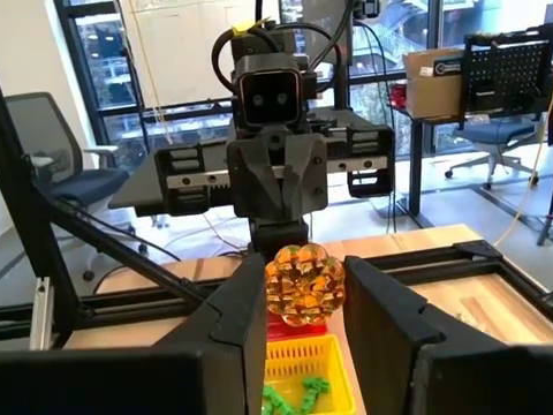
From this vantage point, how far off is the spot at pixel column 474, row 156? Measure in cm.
350.9 centimeters from the camera.
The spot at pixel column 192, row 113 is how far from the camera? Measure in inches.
Its depth is about 121.2 inches.
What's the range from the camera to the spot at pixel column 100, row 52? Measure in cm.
Around 320.1 centimeters.
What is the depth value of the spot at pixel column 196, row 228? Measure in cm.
I'd say 281.2 centimeters.
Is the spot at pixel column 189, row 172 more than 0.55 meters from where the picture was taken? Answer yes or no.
No.
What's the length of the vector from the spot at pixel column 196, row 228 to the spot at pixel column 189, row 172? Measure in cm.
About 258.1 centimeters apart.
